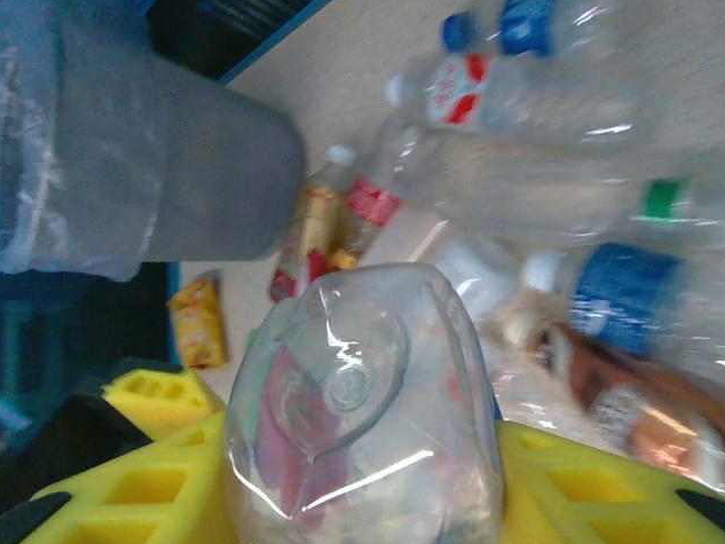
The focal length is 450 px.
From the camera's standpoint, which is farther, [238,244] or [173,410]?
[238,244]

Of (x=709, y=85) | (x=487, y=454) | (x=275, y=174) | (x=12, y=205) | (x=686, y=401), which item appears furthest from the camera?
(x=275, y=174)

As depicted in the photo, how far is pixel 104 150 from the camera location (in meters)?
0.369

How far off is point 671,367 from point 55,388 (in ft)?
2.648

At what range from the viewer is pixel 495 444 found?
0.074 m

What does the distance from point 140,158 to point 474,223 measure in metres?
0.299

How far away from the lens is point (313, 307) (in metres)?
0.091

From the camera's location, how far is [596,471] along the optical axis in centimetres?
7.0

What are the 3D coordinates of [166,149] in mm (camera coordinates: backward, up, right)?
(-410, 112, -179)

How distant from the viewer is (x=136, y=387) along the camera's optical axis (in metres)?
0.221

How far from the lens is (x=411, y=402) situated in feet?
0.236

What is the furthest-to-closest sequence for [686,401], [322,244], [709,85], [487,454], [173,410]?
[322,244], [709,85], [686,401], [173,410], [487,454]

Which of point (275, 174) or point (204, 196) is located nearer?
point (204, 196)

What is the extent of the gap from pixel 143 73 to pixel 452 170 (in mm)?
293

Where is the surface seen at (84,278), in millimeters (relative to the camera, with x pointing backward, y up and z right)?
(-751, -12, -469)

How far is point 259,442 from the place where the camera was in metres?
0.073

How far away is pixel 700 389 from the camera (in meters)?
0.259

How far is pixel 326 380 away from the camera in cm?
7.8

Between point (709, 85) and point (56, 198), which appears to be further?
point (56, 198)

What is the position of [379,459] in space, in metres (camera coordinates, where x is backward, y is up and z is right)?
(-0.066, -0.028, 0.003)

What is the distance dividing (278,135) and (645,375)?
453 mm

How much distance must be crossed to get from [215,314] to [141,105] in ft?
1.172
